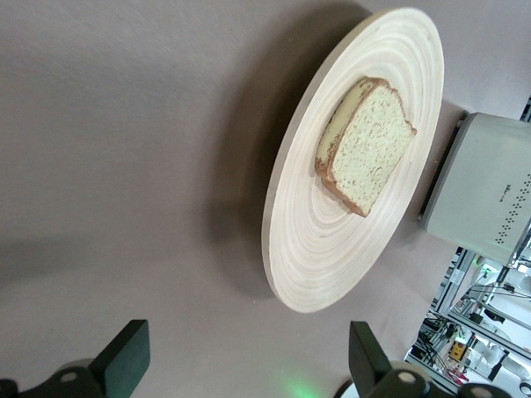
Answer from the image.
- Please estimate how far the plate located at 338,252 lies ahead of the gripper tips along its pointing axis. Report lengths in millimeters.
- 231mm
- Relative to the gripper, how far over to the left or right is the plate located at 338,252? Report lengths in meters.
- Right by 0.090m
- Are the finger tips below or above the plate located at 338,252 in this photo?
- Below
